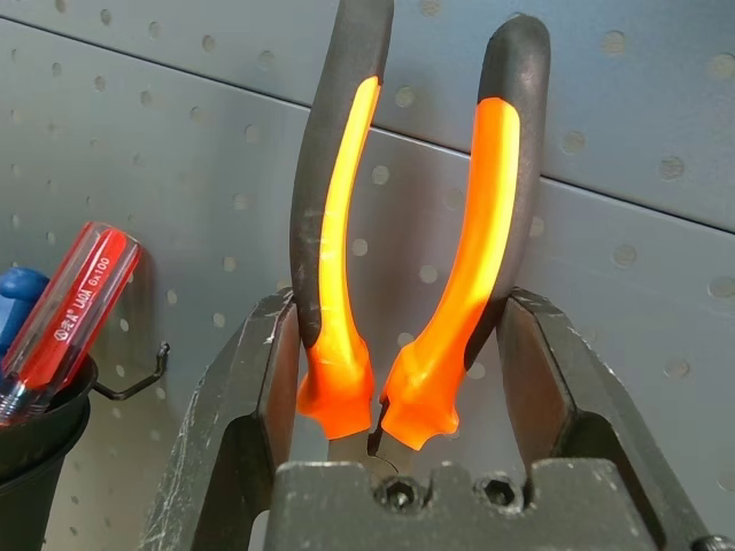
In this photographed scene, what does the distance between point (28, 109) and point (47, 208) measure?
0.149ft

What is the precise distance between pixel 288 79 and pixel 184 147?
0.05 metres

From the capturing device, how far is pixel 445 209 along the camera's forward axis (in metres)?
0.15

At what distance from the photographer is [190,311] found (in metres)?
0.20

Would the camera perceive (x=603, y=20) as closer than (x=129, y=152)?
Yes

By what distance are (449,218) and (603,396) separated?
75 millimetres

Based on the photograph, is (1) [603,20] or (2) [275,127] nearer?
(1) [603,20]

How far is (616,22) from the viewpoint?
0.12 m

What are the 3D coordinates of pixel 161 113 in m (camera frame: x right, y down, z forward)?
(-0.081, -0.064, 0.183)

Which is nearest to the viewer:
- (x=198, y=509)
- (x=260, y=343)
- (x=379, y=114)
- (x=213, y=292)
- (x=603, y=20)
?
(x=198, y=509)

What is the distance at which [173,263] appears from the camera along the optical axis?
195 mm

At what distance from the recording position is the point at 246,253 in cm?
18.0

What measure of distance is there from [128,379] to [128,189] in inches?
3.57

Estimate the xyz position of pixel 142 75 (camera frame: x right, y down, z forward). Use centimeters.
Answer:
(-8.9, -7.9, 18.2)

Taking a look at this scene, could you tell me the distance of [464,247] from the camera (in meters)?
0.12

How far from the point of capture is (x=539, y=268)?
14.0 centimetres

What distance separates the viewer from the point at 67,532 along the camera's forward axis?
0.883 feet

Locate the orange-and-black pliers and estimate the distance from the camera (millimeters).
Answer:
(331, 247), 114 millimeters
